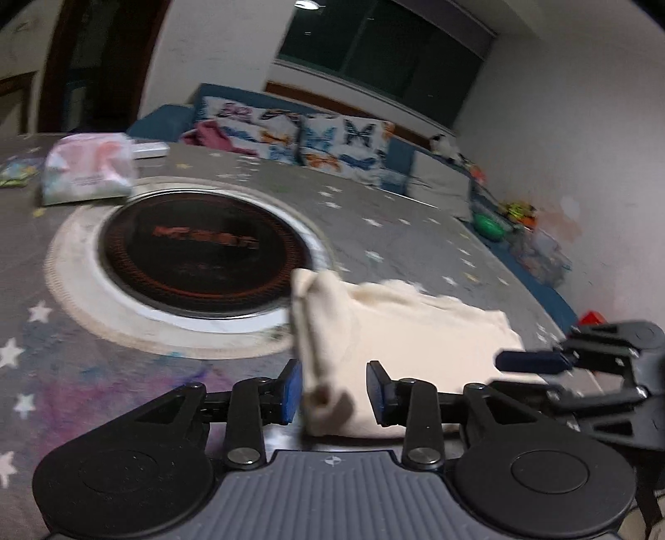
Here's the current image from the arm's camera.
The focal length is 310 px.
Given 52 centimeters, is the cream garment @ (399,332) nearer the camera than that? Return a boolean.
true

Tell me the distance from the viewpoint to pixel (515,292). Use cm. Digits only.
52.4

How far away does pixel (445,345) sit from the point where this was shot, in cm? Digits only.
27.1

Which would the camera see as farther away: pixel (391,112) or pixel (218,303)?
pixel (391,112)

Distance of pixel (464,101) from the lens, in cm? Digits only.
265.2

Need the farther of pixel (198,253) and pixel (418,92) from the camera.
pixel (418,92)

